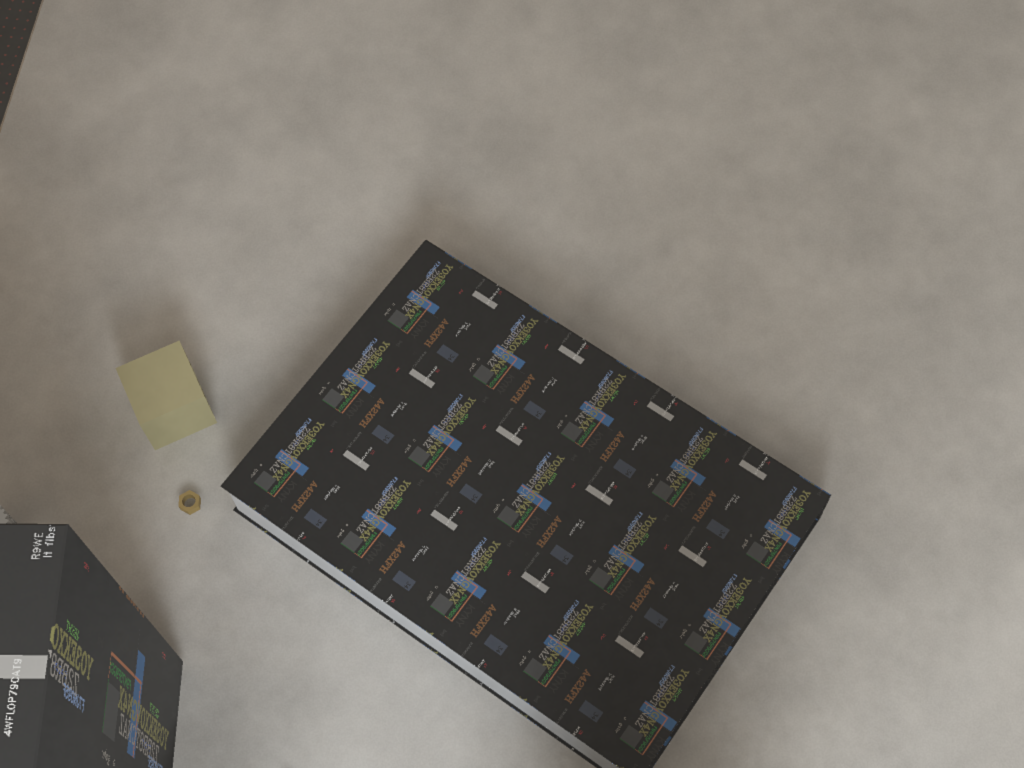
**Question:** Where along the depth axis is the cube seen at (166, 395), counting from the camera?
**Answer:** 76.0 cm

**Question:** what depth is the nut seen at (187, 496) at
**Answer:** 77.1 cm

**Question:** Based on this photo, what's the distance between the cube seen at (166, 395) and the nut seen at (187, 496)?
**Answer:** 5.0 cm

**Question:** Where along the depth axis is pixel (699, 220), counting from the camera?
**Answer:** 83.1 cm

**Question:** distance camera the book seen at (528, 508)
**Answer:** 73.3 cm

